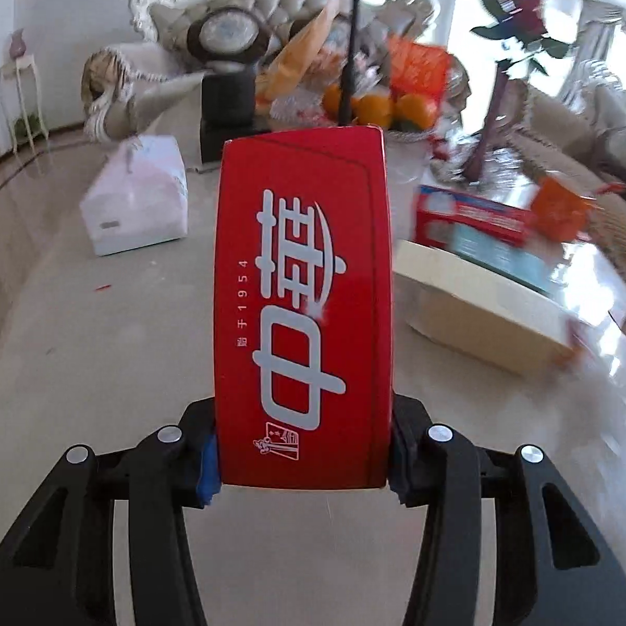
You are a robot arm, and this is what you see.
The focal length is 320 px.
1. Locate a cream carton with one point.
(486,314)
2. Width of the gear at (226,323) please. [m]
The camera can't see the gear from here.
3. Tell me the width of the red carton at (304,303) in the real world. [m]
about 0.047 metres
